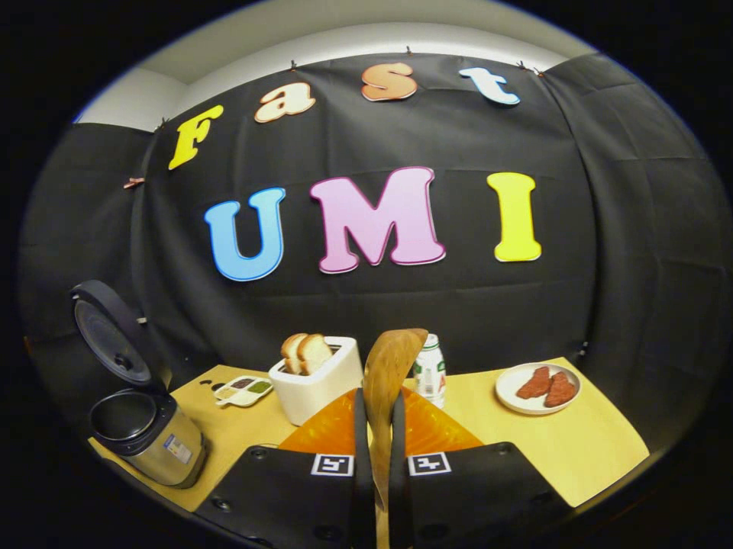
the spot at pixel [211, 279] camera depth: 72.9cm
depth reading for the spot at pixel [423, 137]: 64.2cm
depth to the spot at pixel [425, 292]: 67.3cm
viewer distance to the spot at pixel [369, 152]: 66.5cm
